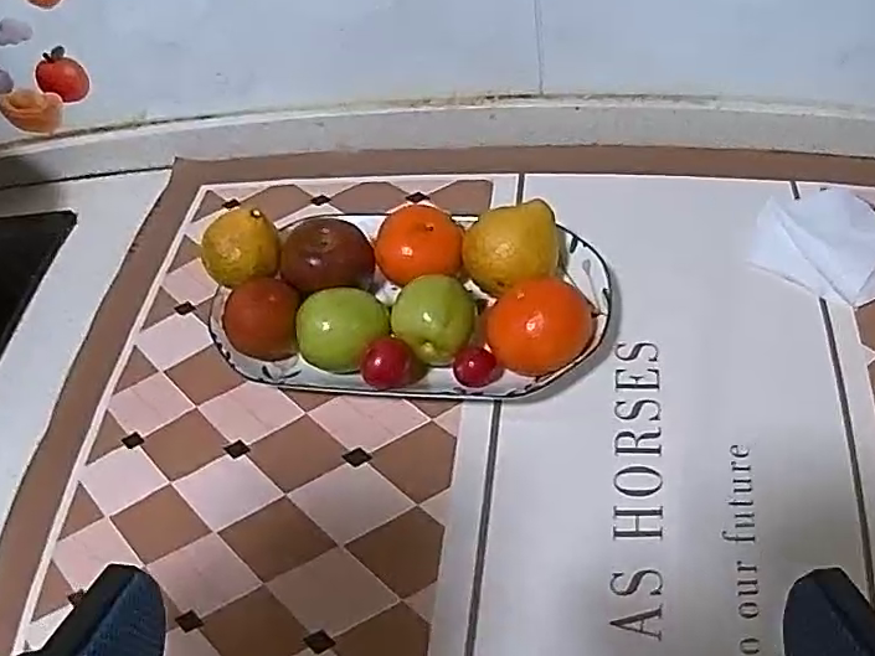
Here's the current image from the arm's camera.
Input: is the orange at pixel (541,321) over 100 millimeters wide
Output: No.
